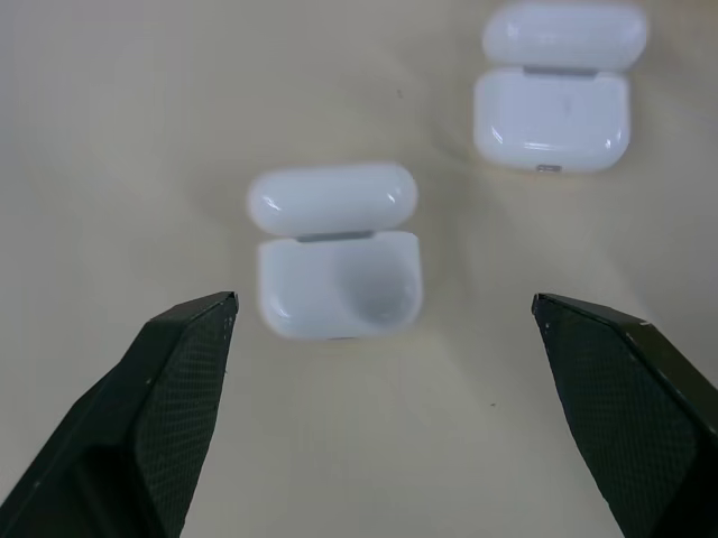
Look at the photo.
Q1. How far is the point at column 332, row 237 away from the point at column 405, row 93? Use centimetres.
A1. 6.5

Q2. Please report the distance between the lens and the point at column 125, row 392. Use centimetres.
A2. 6.0

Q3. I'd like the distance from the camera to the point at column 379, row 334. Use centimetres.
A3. 12.5

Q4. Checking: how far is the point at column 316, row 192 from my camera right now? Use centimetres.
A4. 12.3

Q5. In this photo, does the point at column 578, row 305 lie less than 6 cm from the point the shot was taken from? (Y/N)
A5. N.

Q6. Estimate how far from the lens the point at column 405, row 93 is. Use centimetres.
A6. 15.6

